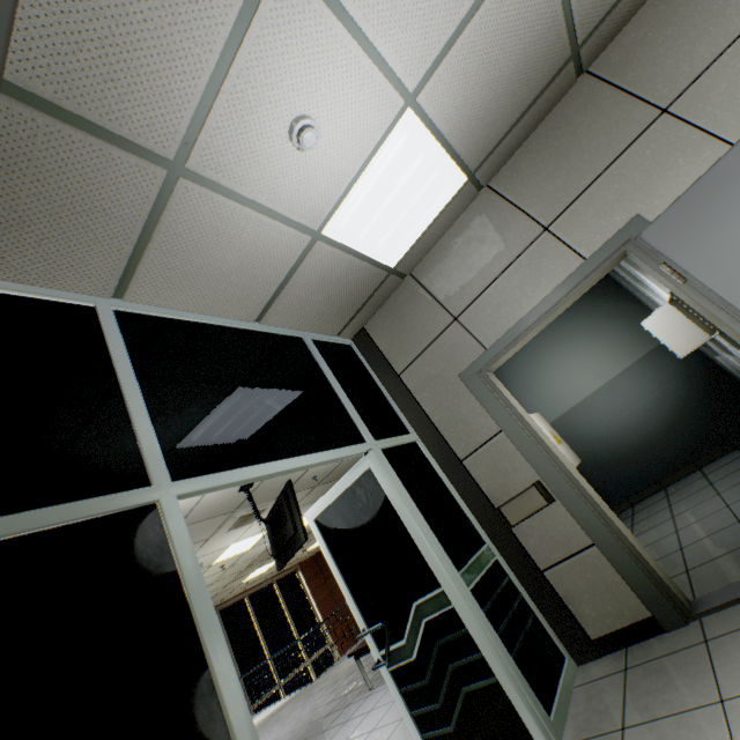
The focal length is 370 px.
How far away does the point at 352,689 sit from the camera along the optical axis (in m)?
6.06

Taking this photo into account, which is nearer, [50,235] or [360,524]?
[50,235]

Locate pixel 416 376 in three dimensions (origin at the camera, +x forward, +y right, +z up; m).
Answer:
(3.56, 0.45, -0.06)

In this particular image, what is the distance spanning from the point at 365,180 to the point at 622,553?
10.1ft

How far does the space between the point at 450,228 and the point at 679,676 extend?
341cm

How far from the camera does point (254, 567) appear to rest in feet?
38.1

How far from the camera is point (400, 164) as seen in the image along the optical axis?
256cm

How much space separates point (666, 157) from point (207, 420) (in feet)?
11.2

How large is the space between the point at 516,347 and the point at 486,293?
534mm

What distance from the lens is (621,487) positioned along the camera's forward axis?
18.5 feet

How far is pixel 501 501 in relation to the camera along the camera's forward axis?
10.0 ft

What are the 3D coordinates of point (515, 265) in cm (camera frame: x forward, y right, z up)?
(306, 120, 87)

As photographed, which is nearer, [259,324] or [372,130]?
[372,130]

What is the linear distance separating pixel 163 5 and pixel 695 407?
6822 millimetres

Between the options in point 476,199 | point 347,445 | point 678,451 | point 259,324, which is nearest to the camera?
point 347,445

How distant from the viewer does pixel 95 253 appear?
1.95 metres

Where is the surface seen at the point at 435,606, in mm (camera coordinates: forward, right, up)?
(2469, 436, -1578)

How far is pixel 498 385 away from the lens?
3162 mm

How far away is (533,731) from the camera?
2074mm

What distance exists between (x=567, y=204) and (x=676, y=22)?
4.12 feet

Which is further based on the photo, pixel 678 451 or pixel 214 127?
pixel 678 451

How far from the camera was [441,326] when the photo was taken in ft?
11.3

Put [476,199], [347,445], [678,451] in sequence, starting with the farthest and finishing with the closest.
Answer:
[678,451]
[476,199]
[347,445]
